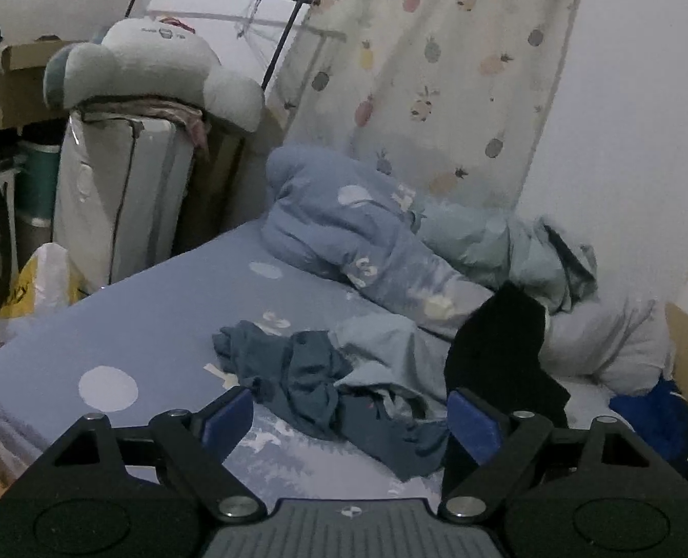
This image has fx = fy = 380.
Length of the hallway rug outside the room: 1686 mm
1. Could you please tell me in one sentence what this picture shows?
A black gripper is in front of an untidy bed with a bunched-up duvet and loose clothes or cloths on it, beside a patterned curtain and a stack of stored items topped with a plush toy.
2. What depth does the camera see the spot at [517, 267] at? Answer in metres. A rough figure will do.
The camera is 1.03 m from the spot at [517, 267].
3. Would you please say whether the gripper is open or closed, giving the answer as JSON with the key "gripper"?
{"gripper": "open"}
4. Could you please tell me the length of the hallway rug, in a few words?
It is 1686 mm.
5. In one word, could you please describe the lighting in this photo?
Dim
